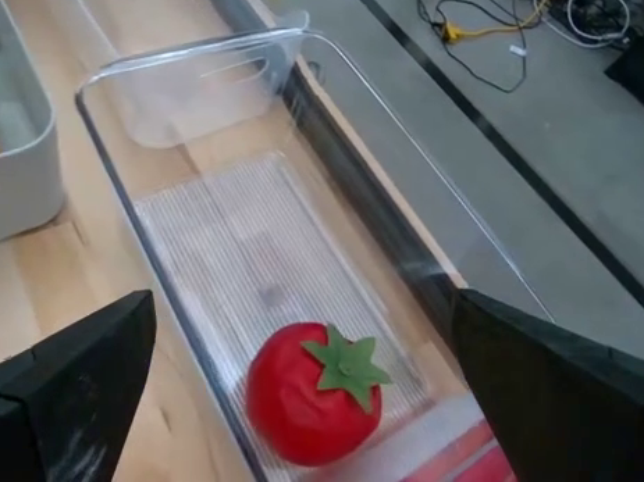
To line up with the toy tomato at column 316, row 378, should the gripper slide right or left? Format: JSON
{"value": "right"}
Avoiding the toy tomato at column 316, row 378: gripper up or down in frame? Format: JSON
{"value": "up"}
